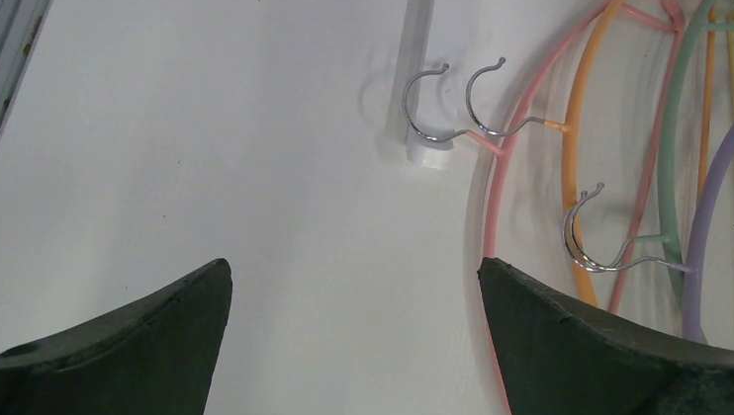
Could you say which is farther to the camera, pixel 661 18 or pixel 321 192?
pixel 661 18

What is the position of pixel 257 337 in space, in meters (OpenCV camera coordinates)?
(-0.072, 0.086, 0.276)

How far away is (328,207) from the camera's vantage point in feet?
0.972

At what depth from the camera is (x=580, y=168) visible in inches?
12.58

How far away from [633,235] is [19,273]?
425 millimetres

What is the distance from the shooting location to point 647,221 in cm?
31.7

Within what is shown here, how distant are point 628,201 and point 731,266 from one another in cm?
9.0

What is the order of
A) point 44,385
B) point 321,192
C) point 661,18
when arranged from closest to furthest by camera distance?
1. point 44,385
2. point 321,192
3. point 661,18

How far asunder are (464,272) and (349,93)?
0.153 metres

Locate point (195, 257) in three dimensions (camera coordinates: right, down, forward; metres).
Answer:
(-0.115, 0.034, 0.282)

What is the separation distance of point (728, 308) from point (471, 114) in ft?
0.782

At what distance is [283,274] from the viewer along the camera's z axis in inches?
11.22

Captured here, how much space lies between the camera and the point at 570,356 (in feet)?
0.284

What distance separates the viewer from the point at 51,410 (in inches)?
2.41

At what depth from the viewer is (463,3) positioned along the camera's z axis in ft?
1.042

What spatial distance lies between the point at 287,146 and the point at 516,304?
221 millimetres

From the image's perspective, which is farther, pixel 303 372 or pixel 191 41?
pixel 191 41

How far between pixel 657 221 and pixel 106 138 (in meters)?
0.403

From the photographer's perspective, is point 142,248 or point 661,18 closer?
point 142,248

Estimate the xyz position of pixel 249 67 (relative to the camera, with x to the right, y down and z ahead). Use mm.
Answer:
(-86, -102, 310)

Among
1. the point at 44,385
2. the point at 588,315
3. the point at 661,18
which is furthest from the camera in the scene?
the point at 661,18

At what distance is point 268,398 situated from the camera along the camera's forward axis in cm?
27.0

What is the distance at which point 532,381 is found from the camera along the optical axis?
105 mm
